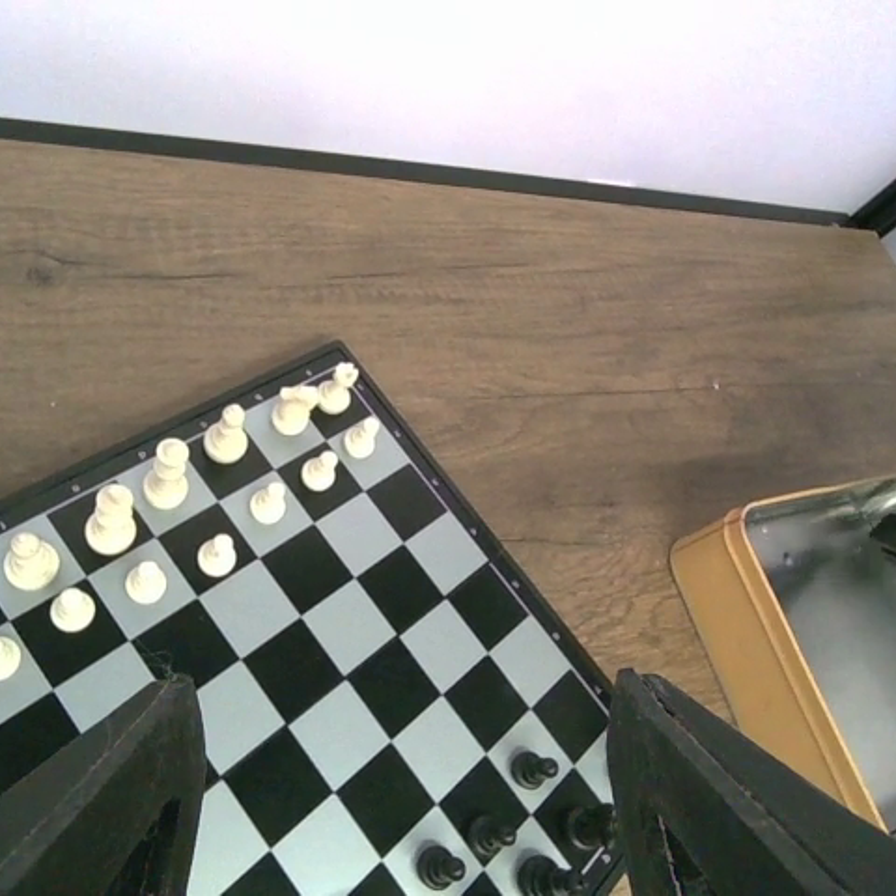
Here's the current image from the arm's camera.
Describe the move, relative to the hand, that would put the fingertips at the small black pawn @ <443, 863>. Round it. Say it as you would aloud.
right one centimetre / down nineteen centimetres / forward twelve centimetres
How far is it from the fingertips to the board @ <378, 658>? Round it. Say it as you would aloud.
twenty-three centimetres
